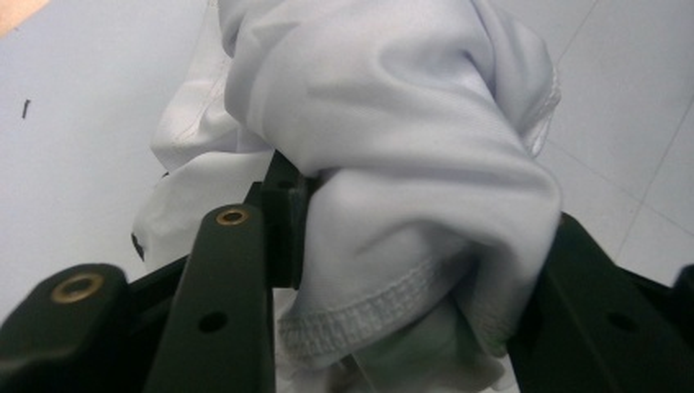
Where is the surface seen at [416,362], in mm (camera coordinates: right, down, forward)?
(16, 38, 81)

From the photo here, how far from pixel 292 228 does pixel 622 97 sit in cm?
27.9

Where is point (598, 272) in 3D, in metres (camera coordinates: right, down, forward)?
(0.046, 0.014, 0.064)

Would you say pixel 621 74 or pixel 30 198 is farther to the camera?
pixel 621 74

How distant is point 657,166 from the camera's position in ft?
0.775

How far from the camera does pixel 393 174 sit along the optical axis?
70 millimetres

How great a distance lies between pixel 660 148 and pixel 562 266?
25.0 cm

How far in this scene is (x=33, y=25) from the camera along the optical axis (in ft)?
0.769

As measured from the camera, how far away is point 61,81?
0.737ft

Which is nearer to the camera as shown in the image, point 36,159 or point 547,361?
point 547,361

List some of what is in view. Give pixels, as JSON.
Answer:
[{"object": "white cloth", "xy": [393, 164]}]

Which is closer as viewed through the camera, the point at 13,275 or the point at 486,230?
the point at 486,230

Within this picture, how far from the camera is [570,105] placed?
0.244 m

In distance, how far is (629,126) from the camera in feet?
0.797

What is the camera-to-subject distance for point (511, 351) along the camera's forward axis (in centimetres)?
7.5

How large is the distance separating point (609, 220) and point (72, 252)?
1.048ft

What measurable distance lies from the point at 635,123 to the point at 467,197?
25.7 cm

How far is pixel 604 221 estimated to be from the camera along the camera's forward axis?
0.729ft
